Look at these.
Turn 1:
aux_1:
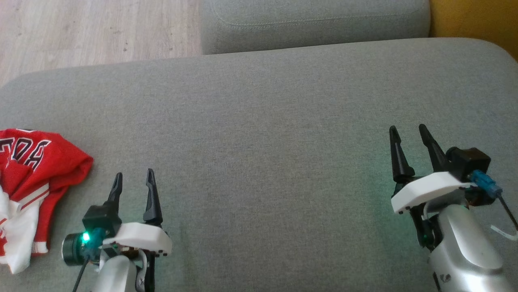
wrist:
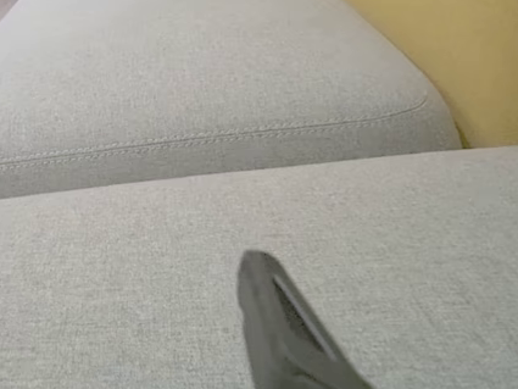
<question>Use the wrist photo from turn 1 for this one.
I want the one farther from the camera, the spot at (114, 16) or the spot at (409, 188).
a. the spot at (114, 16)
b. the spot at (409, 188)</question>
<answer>a. the spot at (114, 16)</answer>
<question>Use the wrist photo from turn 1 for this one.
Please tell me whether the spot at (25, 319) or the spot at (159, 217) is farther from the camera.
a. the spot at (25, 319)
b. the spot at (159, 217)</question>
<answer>b. the spot at (159, 217)</answer>
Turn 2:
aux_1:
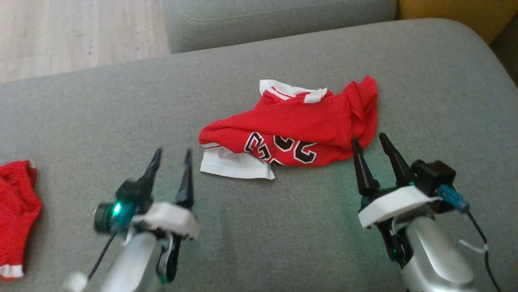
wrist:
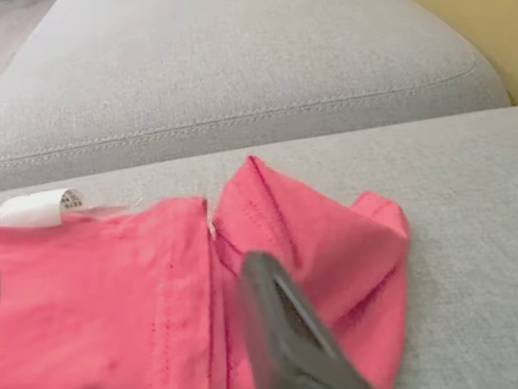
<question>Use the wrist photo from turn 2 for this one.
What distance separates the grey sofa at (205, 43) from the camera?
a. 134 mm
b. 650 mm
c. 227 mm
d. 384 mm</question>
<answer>b. 650 mm</answer>
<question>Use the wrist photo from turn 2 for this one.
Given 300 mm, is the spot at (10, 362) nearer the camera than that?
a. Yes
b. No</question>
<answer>a. Yes</answer>
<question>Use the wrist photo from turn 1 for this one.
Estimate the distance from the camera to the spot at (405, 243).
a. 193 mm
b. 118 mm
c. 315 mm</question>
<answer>c. 315 mm</answer>
